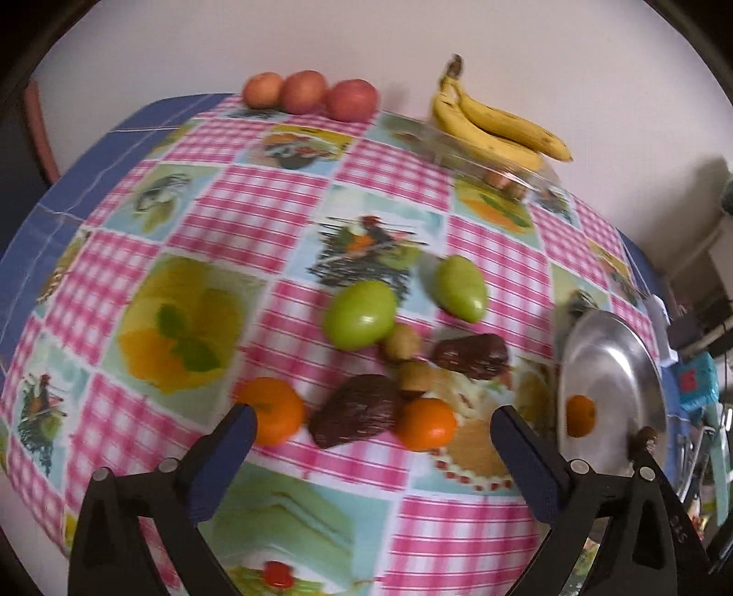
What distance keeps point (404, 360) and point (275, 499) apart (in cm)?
12.1

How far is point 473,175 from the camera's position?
0.31 metres

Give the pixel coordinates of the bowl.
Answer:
[632,367]

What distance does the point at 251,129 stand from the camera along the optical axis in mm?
292

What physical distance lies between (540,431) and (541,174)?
1.016 feet

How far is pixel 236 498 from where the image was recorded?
0.432 feet

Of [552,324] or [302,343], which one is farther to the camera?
[552,324]

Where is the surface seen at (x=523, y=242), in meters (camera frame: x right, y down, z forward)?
(0.170, -0.089, 0.271)

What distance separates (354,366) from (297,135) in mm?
302

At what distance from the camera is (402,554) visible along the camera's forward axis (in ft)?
0.43

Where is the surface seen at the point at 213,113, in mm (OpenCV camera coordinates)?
(-259, -343, 312)

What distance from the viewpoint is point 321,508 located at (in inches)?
5.54

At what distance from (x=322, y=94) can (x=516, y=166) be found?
0.963ft

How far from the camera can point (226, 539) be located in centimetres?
11.6

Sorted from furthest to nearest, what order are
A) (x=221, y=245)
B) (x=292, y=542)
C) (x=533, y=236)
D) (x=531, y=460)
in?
(x=533, y=236) > (x=221, y=245) > (x=292, y=542) > (x=531, y=460)

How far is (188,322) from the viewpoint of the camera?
0.17 metres

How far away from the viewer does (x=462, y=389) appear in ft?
0.64

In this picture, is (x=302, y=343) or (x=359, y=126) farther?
(x=359, y=126)
